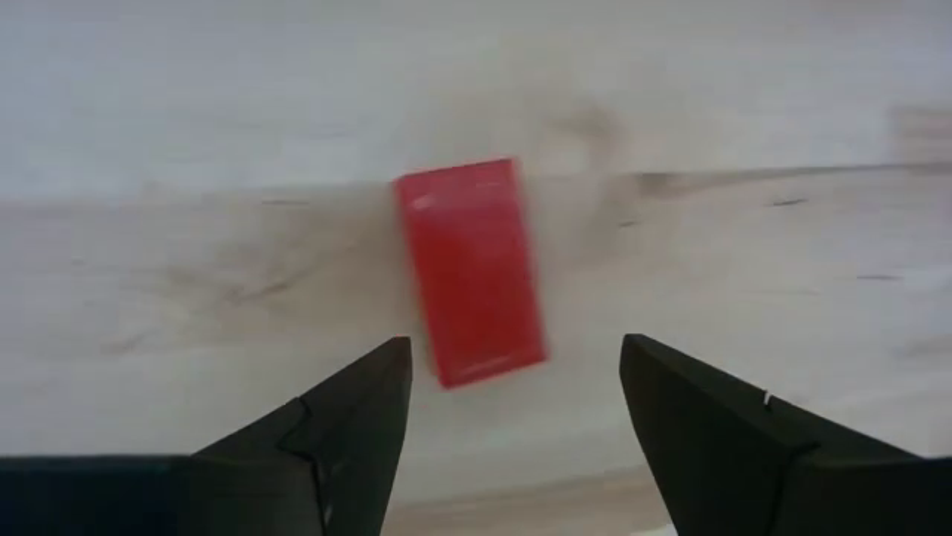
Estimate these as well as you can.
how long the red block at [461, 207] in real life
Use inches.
about 2.4 inches
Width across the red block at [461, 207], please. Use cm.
about 3.4 centimetres
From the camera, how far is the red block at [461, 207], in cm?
about 14.0 centimetres
